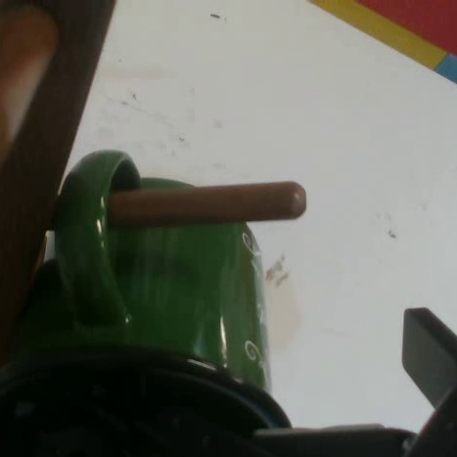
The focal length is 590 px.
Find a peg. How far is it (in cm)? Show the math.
Position in the image: (212, 205)
Edge pixels: (109, 211), (305, 199)
Span in the image = √((305 - 109)² + (211 - 199)²) = 196 px
True span ≈ 4.7 cm
Distance = focal length · true span / span in the image = 590 · 4.7 / 196 = 14.1 cm
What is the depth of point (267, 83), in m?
0.451
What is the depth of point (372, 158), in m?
0.443
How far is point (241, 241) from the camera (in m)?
0.185
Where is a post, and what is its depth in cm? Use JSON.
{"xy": [18, 196], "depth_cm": 13.2}
